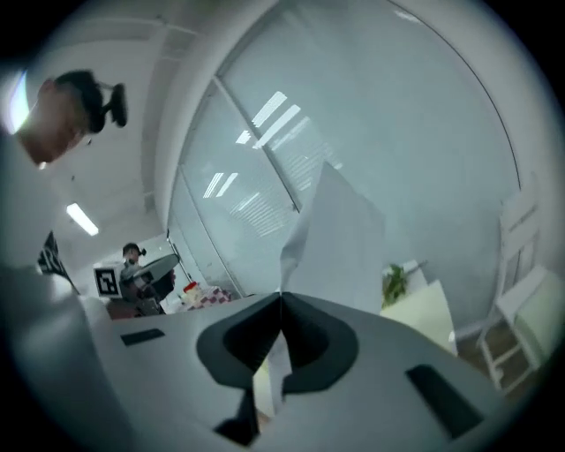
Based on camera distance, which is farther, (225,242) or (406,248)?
(225,242)

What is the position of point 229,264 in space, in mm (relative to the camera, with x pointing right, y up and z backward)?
(-531, -393, -1247)

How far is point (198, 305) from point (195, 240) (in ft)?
2.753

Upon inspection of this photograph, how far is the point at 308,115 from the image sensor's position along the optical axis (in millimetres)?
492

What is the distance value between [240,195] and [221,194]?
235 mm

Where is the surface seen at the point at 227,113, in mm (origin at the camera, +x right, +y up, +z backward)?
(-376, 750, -702)

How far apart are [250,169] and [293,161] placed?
0.289 metres

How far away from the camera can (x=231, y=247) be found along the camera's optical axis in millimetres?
1131

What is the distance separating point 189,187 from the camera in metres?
1.271

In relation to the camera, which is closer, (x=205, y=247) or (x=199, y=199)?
(x=199, y=199)

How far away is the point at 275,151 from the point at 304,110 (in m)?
0.241

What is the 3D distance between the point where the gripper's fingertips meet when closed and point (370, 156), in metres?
0.573

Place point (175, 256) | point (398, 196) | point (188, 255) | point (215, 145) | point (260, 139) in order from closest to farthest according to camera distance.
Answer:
point (175, 256) < point (398, 196) < point (260, 139) < point (215, 145) < point (188, 255)

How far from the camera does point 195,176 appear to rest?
1.129m

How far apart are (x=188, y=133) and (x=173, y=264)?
4.539 feet

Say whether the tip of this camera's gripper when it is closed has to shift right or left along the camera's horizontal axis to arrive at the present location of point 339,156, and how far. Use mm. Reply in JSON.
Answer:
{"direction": "right", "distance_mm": 241}

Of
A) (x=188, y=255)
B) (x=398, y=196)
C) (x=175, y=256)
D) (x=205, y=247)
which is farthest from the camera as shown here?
(x=188, y=255)

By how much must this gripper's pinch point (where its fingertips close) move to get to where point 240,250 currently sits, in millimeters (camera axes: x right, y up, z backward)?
(-348, -157, -963)

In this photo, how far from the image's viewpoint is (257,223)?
86.8 cm

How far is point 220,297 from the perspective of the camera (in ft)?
4.458

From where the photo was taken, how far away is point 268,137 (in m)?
0.631

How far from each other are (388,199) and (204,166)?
4.271ft

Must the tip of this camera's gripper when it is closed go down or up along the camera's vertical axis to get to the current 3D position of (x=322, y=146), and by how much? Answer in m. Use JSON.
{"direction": "up", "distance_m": 0.396}

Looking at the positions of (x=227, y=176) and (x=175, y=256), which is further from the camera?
(x=227, y=176)

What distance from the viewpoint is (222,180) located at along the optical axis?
92.3 centimetres

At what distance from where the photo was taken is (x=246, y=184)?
2.657 feet

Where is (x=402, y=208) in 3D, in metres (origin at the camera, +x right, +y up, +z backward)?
(0.471, 0.064, -0.424)
